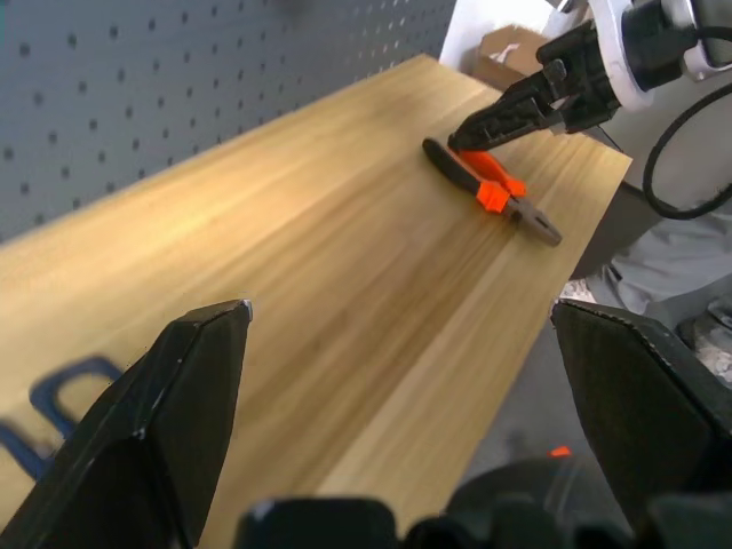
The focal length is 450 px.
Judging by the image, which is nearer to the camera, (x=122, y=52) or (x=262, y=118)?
(x=122, y=52)

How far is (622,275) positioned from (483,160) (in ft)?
3.11

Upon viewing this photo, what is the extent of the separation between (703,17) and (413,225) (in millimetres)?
206

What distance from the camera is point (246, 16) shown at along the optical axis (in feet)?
1.04

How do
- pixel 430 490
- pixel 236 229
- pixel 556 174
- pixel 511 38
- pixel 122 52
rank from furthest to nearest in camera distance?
pixel 511 38
pixel 556 174
pixel 236 229
pixel 122 52
pixel 430 490

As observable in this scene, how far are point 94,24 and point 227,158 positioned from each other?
0.440 ft

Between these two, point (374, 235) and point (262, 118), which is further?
point (262, 118)

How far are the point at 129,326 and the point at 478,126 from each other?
26.3cm

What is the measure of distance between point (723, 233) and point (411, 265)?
0.96 metres

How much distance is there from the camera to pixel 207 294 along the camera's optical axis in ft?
0.90

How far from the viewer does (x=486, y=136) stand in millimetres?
322

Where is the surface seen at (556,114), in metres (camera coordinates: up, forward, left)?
(0.105, 0.288, -0.123)

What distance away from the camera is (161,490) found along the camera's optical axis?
2.55 inches

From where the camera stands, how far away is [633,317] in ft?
0.27

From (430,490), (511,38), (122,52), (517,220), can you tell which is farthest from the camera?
(511,38)

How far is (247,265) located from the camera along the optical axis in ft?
0.96

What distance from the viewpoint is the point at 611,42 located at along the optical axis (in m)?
0.24

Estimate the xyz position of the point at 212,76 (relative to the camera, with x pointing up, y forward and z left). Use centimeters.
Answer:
(14.6, 32.3, 11.1)

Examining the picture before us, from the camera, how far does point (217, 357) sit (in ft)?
0.27

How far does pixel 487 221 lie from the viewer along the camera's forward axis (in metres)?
0.37

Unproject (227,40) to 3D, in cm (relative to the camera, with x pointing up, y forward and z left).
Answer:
(16.8, 31.5, 9.8)

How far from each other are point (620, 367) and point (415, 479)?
6.71 inches

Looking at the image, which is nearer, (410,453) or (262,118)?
(410,453)
